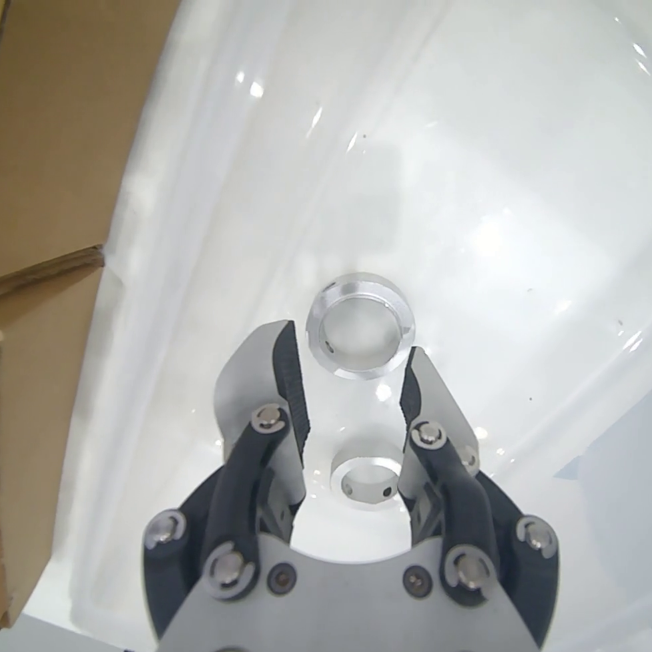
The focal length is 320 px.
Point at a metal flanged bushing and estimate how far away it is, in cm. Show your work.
Location: (361, 326)
Opposite edges: (306, 326), (414, 326)
Size in pixels = 414 - 306 = 108 px
Actual size ~ 5.0 cm
Depth = focal length * actual size / size in pixels = 320 * 5.0 / 108 = 14.8 cm
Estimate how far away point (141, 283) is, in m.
0.147
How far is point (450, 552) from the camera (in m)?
0.060
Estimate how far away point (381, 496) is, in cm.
19.3
